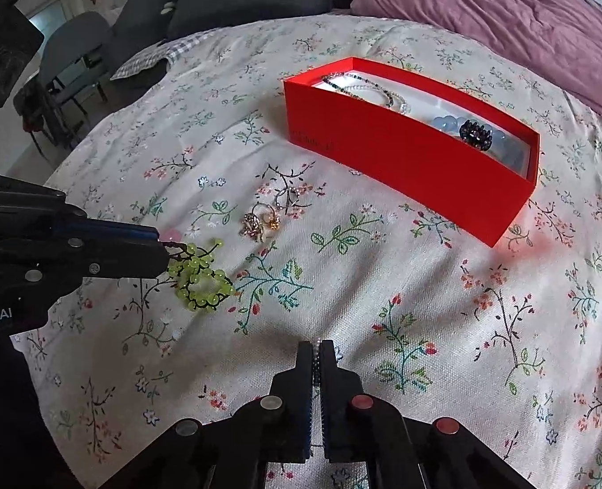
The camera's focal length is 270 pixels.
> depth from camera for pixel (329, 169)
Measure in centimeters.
19.1 cm.
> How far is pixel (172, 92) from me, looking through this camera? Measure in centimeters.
38.9 cm.
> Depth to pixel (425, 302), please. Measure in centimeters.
12.9 cm.
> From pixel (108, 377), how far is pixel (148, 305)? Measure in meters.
0.052 m.
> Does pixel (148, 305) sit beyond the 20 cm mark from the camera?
No.
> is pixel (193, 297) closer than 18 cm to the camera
Yes.
